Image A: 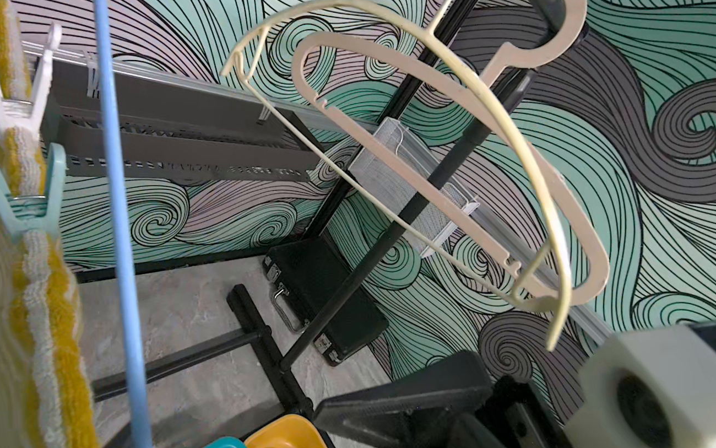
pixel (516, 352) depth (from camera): 83.0 cm.
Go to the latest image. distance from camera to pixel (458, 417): 9.5 cm.
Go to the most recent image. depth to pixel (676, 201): 67.3 cm.
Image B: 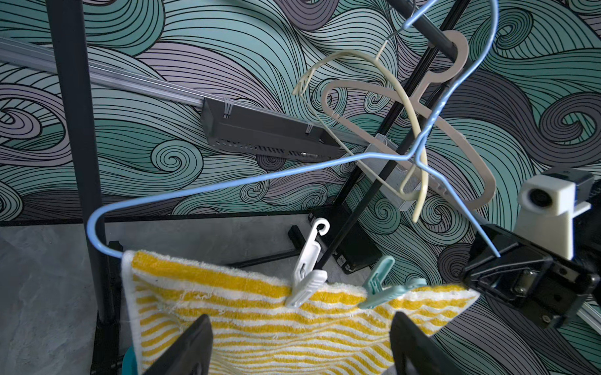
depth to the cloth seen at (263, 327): 17.6 cm.
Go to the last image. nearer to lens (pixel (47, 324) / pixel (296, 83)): Pixel (47, 324).
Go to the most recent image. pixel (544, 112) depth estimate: 59.2 cm.
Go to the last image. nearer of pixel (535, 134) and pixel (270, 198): Pixel (535, 134).
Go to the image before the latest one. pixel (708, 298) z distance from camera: 66.5 cm.
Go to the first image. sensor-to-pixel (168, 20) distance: 47.3 cm.
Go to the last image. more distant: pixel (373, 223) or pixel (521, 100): Pixel (373, 223).
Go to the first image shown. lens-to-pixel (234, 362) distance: 69.5 cm.
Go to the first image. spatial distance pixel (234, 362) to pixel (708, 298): 78.5 cm.
